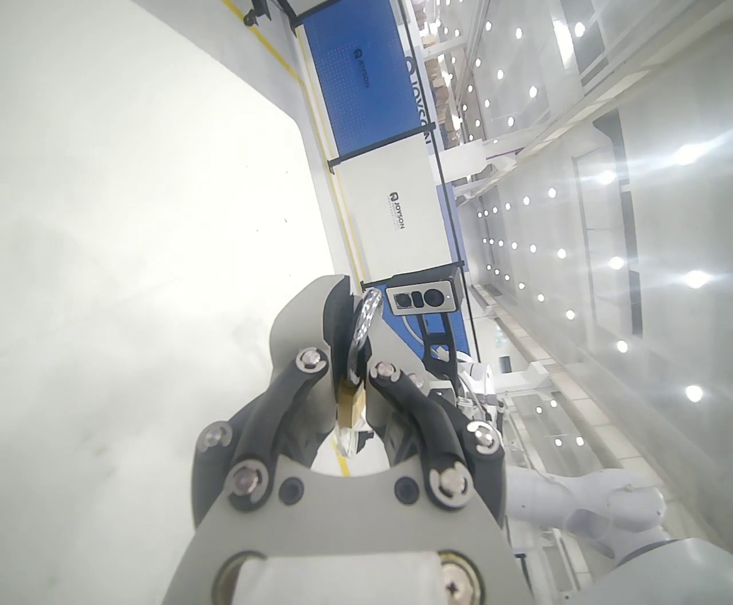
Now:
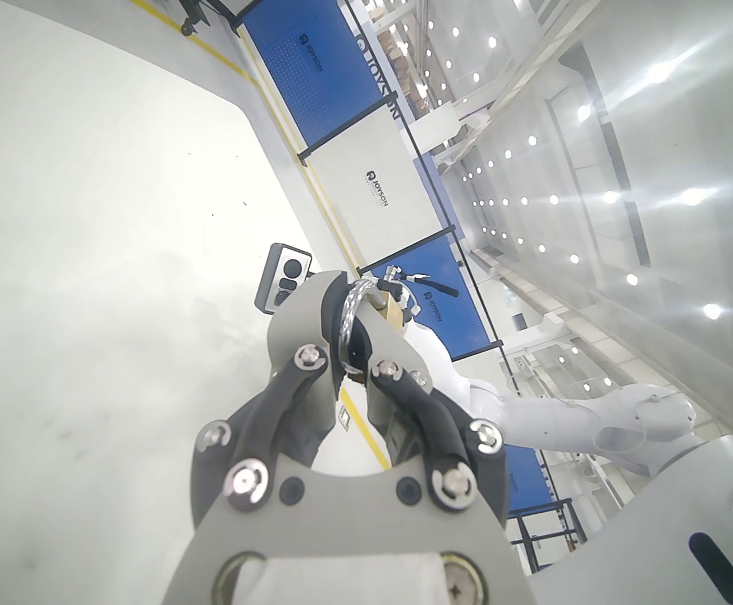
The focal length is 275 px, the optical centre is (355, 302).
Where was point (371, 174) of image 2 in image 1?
[394, 195]
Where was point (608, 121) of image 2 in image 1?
[628, 190]
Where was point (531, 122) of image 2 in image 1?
[554, 175]
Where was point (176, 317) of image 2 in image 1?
[206, 331]
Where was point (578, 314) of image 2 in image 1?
[563, 369]
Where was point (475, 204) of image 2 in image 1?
[484, 241]
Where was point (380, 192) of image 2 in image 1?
[399, 214]
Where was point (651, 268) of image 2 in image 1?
[642, 339]
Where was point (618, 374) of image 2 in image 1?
[591, 436]
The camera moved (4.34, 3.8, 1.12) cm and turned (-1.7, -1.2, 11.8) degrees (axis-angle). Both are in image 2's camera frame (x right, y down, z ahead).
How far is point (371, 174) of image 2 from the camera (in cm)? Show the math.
Match in image 1: (394, 195)
Lens distortion: small
With the camera's turn undone = (394, 195) rotated by (1.7, 1.2, -11.8) degrees = (376, 179)
Parallax in x = 376 - 371 = 5 px, too small to triangulate
Depth by eye: about 285.1 cm
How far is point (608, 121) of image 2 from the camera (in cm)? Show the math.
Match in image 1: (628, 190)
Lens distortion: too large to triangulate
Depth by eye: about 302.6 cm
